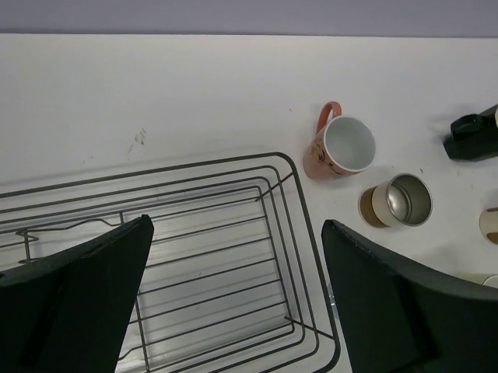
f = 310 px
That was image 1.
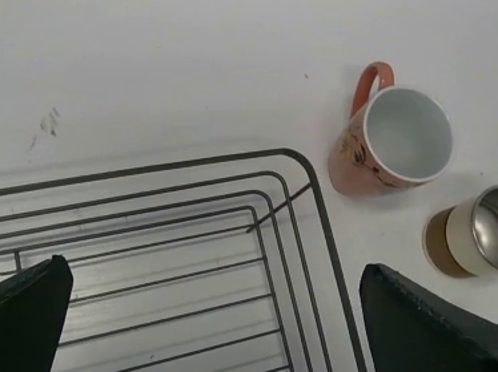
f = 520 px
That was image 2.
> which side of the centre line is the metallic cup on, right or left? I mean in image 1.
right
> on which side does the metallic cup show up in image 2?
right
